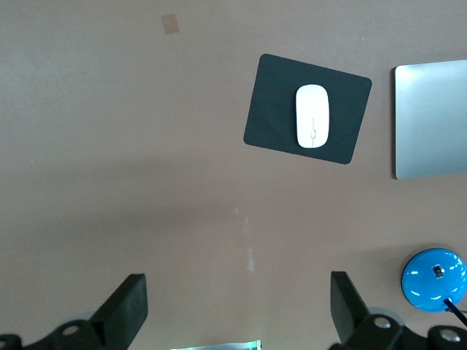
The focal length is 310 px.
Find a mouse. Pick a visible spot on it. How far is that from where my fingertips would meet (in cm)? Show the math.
Where the fingertips would meet: pixel (240, 278), depth ≈ 16.4 cm
Mouse: pixel (311, 96), depth ≈ 55.0 cm
Forward = object depth − fingertip depth = 55.0 − 16.4 = 38.6 cm
Right of the fingertips ≈ 10.2 cm
Down from the fingertips ≈ -17.6 cm
Straight-line distance = √(forward² + right² + down²) = √(38.6² + 10.2² + (-17.6)²) = 43.6 cm
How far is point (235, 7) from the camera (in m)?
0.525
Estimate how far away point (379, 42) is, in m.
0.552
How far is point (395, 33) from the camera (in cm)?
55.0
